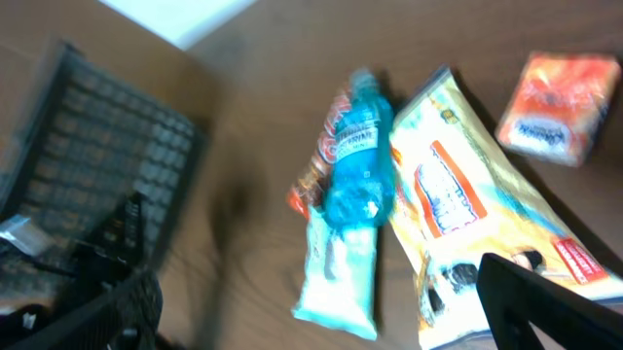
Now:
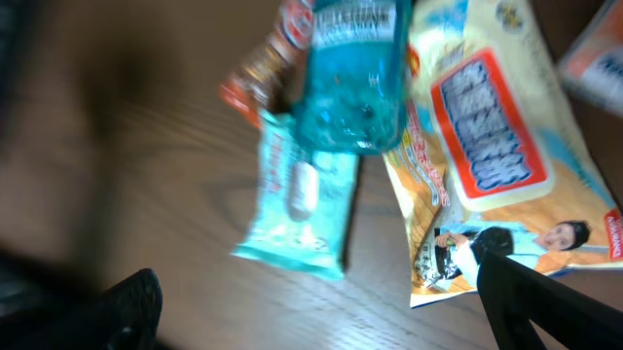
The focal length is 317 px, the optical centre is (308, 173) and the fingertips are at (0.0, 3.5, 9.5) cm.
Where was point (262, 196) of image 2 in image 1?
[309, 267]
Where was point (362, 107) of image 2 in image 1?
[358, 191]
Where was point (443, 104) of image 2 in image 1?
[417, 181]
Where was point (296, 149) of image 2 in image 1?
[329, 230]
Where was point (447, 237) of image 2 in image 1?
[434, 280]
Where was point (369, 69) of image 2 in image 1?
[362, 166]
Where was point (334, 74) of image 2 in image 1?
[343, 174]
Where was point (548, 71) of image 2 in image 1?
[483, 144]
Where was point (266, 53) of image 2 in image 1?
[310, 169]
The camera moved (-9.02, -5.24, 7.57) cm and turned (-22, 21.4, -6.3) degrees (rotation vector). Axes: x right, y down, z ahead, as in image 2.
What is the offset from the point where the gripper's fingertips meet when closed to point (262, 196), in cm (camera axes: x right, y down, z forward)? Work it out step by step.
Match in image 1: (309, 267)
Lens distortion: small
Corrected for the turn = (309, 267) rotated by (22, -21.4, 6.3) degrees = (182, 136)
Shift in x = 182 - 262 = -80 px
Pixels from centre = 182 - 308 = -126 px
Depth = (focal length · move right - pixels from centre · move ahead) / shift = (317 · (-9.02) - (-126) · 7.57) / (-80) = (-2859.34 - (-953.82)) / (-80) = -1905.52 / (-80) = 23.8 cm
Right of the camera = (x - centre x) · depth / focal length = (262 - 308) · 23.8 / 317 = -3.5 cm
Down from the camera = (y - centre y) · depth / focal length = (196 - 173) · 23.8 / 317 = 1.7 cm
Offset = (right, down, depth) - fingertips = (-3.5, 1.7, 23.8) - (0.0, 3.5, 9.5) = (-3.5, -1.8, 14.3) cm
Between the fingers? no
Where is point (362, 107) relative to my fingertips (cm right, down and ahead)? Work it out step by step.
Match in image 1: (358, 191)
Lens distortion: small
Corrected for the turn = (358, 191) rotated by (22, -21.4, 6.3) degrees = (241, 62)
Shift in x = 241 - 362 = -121 px
Pixels from centre = 241 - 308 = -67 px
Depth = (focal length · move right - pixels from centre · move ahead) / shift = (317 · (-9.02) - (-67) · 7.57) / (-121) = (-2859.34 - (-507.19)) / (-121) = -2352.15 / (-121) = 19.4 cm
Right of the camera = (x - centre x) · depth / focal length = (362 - 308) · 19.4 / 317 = 3.3 cm
Down from the camera = (y - centre y) · depth / focal length = (107 - 173) · 19.4 / 317 = -4.0 cm
Offset = (right, down, depth) - fingertips = (3.3, -4.0, 19.4) - (0.0, 3.5, 9.5) = (3.3, -7.5, 9.9) cm
Between the fingers? no
